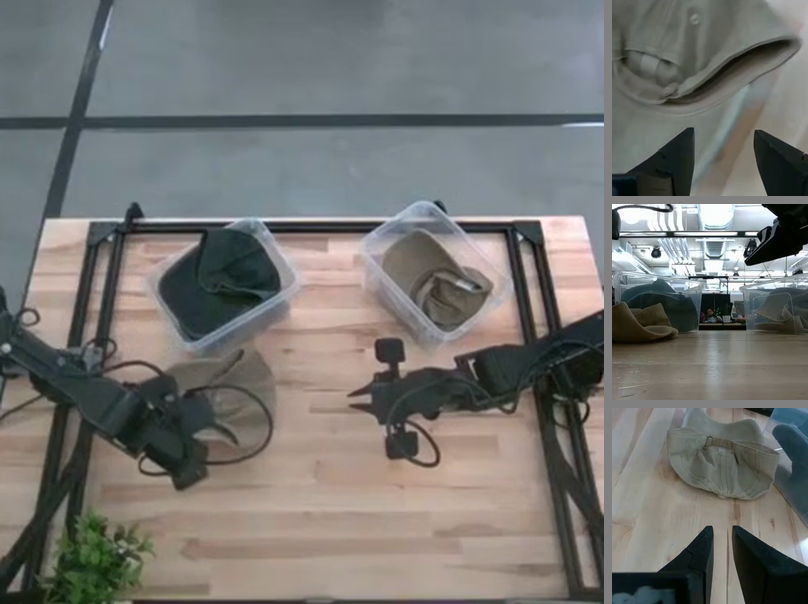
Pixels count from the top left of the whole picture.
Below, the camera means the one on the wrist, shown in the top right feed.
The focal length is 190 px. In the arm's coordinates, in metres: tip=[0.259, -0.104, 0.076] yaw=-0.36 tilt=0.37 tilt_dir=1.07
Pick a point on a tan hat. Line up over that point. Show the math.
Tan hat: pixel (667, 66)
Where the gripper would land: (716, 125)
Gap right in the image ≈ -0.044 m
Gap up in the image ≈ 0.053 m
Image right, in the arm's axes = (cos(yaw), sin(yaw)) = (cos(-0.36), sin(-0.36)) = (0.936, -0.352)
Image up, in the arm's axes = (-sin(yaw), cos(yaw)) = (0.352, 0.936)
Move = gap right × image right + gap up × image up = -0.044 × (0.936, -0.352) + 0.053 × (0.352, 0.936) = (-0.023, 0.065) m
New position = tip + move = (0.259, -0.104) + (-0.023, 0.065) = (0.236, -0.039) m
Length of the move = √((-0.023)² + 0.065²) = 0.069 m
Lined up before the move (within 0.02 m)? 0.069 ≥ 0.02, so no
